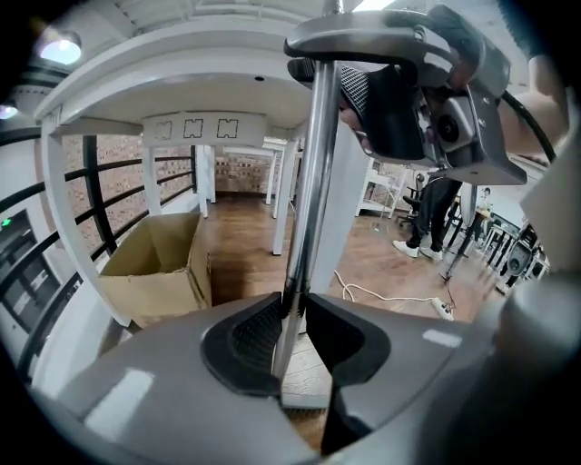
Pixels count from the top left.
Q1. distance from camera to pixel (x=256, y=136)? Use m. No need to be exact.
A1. 0.42 m

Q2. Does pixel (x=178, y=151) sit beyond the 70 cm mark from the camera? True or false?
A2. True

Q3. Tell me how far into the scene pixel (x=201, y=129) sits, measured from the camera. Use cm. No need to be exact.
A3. 36 cm

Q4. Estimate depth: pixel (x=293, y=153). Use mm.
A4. 608 mm

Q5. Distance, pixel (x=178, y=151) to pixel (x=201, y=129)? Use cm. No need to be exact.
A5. 169 cm

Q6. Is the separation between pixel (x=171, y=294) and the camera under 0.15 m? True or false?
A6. False

